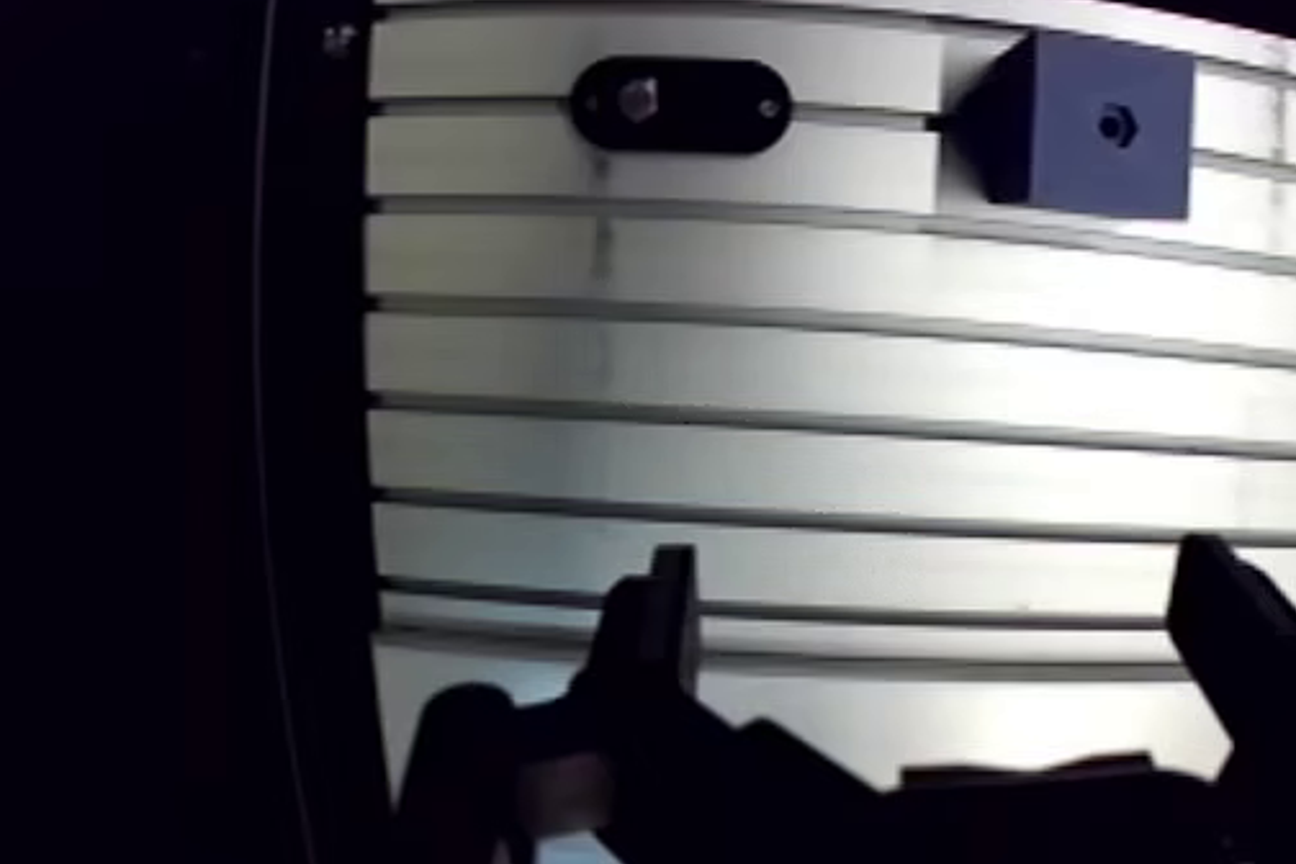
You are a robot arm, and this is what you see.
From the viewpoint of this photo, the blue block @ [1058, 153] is 0.386 m away.
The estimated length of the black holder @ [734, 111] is 0.105 m.
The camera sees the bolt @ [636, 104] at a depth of 0.433 m.
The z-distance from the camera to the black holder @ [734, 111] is 0.439 m.
